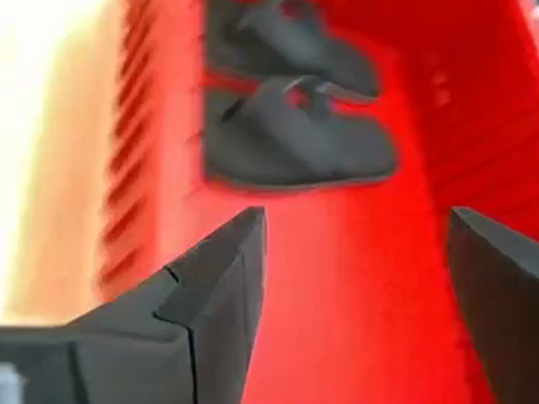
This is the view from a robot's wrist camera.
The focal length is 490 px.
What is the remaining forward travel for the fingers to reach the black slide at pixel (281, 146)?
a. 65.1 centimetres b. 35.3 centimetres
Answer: b
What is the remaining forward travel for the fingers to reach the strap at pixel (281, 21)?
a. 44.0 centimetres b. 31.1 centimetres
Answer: a
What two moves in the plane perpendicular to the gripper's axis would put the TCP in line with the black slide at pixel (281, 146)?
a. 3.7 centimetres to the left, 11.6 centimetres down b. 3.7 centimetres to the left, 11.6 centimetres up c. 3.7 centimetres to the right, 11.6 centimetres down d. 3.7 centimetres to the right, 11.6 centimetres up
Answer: a
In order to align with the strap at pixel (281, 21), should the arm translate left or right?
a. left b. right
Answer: a
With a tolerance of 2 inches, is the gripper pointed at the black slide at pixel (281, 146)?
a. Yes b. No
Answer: b
